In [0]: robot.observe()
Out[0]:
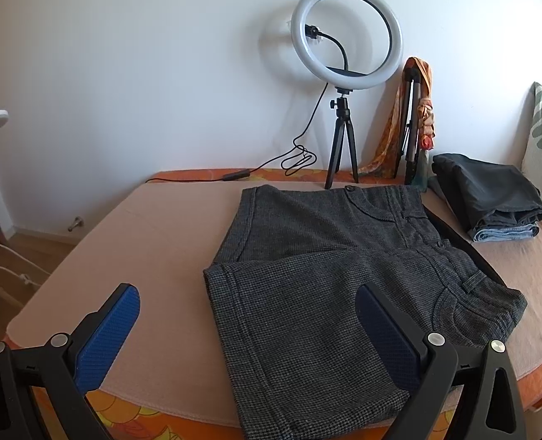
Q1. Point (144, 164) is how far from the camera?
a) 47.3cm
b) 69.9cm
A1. b

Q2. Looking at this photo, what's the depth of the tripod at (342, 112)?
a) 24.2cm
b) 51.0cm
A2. b

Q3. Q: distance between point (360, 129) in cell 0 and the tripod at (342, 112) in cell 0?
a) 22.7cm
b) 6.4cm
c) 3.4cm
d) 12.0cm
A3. d

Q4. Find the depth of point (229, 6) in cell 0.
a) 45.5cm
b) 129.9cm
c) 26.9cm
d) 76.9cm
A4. a

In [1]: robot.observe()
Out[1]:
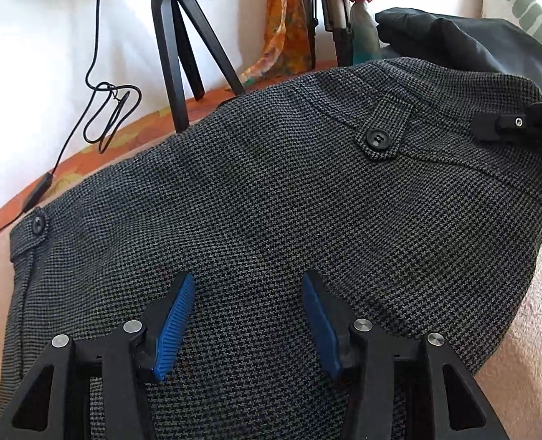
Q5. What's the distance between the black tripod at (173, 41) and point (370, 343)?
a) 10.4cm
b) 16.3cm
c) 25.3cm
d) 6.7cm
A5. c

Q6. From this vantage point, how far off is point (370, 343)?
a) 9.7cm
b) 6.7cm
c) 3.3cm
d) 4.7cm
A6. b

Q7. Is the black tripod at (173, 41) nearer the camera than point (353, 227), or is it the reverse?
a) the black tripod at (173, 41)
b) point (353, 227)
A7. b

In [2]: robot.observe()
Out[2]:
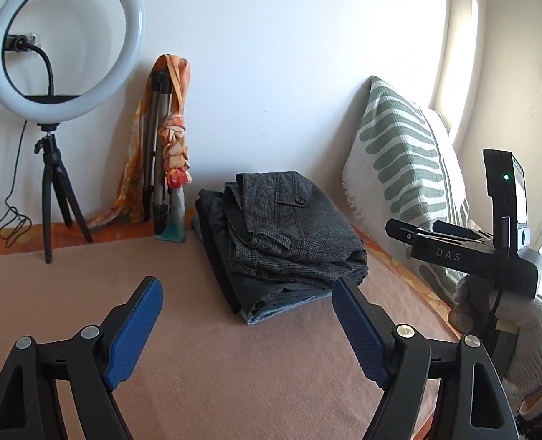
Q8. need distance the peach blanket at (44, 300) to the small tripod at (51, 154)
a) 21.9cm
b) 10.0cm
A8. a

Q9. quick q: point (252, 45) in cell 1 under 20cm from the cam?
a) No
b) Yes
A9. a

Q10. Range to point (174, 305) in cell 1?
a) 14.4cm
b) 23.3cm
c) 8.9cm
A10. c

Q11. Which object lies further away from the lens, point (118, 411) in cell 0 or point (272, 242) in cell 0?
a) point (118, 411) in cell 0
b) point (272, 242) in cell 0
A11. b

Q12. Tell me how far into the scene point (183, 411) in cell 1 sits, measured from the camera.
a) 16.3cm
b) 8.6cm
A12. b

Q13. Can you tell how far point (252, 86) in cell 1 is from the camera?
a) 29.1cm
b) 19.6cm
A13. a

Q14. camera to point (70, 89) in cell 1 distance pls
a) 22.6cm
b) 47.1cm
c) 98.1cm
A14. a

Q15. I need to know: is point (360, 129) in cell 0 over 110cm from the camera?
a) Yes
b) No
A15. b

